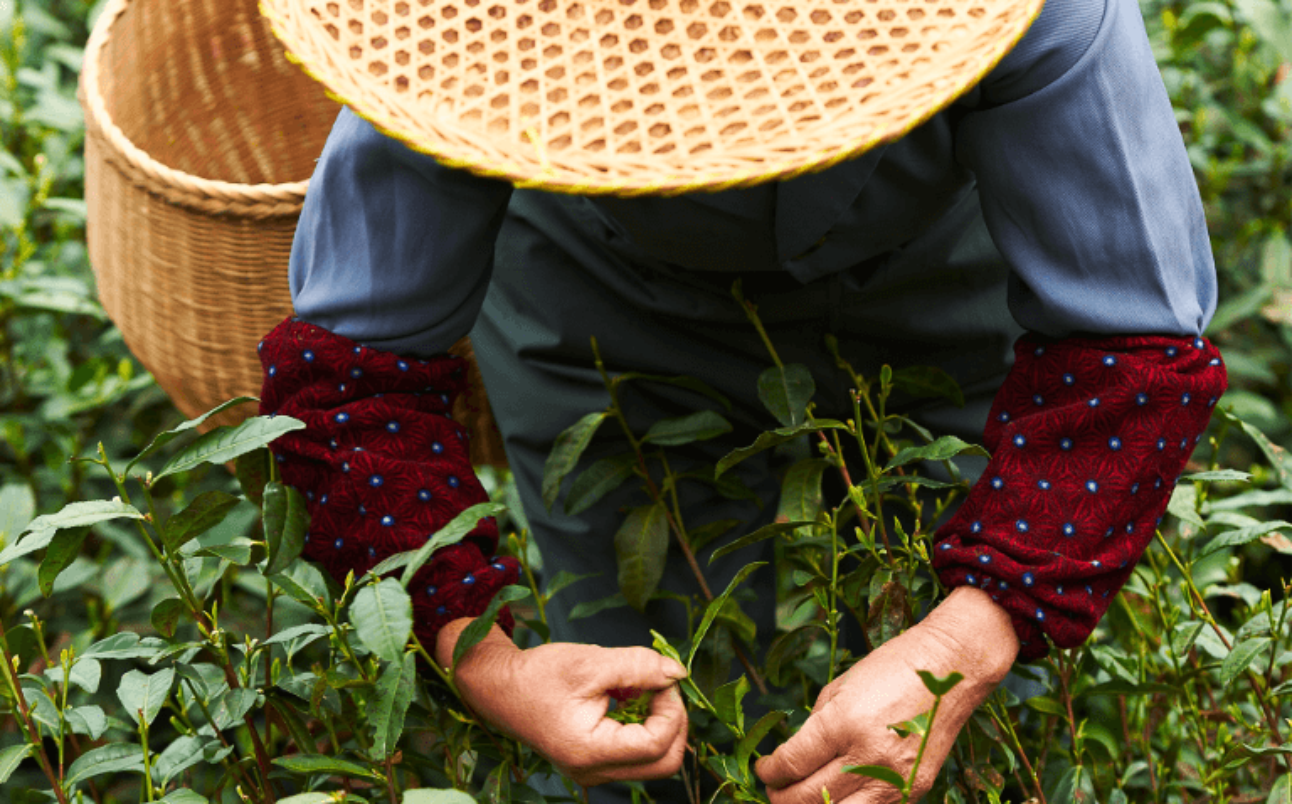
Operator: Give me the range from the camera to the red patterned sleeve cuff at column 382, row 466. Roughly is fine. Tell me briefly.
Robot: About 119 cm.
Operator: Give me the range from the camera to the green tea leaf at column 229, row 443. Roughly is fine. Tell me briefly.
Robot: About 114 cm.
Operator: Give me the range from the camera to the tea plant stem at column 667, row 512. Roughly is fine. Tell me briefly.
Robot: About 137 cm.
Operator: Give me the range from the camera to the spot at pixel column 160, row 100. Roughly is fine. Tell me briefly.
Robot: About 180 cm.
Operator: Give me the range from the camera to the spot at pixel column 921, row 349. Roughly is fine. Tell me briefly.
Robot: About 142 cm.
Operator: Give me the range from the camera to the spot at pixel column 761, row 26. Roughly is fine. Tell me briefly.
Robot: About 94 cm.
